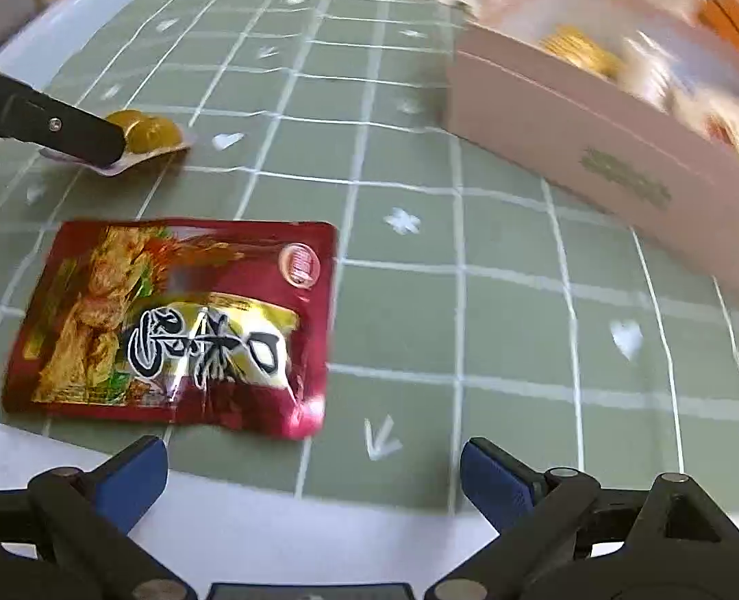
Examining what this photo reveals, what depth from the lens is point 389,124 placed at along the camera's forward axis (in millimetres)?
270

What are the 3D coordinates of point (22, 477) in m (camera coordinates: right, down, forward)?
(-0.122, 0.063, 0.143)

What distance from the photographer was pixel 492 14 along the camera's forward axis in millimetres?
233

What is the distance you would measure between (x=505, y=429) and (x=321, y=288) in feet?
0.283

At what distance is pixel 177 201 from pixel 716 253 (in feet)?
0.870

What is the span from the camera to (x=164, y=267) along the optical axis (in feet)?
0.605

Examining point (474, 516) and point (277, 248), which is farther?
point (277, 248)

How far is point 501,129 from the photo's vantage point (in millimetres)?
247

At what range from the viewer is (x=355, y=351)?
0.608 feet

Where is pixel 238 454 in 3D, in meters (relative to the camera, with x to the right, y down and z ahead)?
(-0.043, 0.051, 0.158)

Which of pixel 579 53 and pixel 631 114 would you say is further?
pixel 579 53

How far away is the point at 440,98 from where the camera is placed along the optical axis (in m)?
0.289

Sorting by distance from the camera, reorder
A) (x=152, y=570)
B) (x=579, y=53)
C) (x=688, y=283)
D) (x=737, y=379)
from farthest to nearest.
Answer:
(x=579, y=53) → (x=688, y=283) → (x=737, y=379) → (x=152, y=570)

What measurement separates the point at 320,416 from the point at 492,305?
83 mm

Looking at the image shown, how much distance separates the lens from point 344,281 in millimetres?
204

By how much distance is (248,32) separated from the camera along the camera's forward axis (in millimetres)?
330

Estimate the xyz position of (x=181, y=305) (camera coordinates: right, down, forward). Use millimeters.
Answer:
(-67, 2, 175)

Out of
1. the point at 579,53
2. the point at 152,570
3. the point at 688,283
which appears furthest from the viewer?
the point at 579,53

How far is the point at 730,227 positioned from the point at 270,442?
8.93 inches

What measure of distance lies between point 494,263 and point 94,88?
0.279 m

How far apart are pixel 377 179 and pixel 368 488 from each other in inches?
5.73

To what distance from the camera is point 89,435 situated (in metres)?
0.156
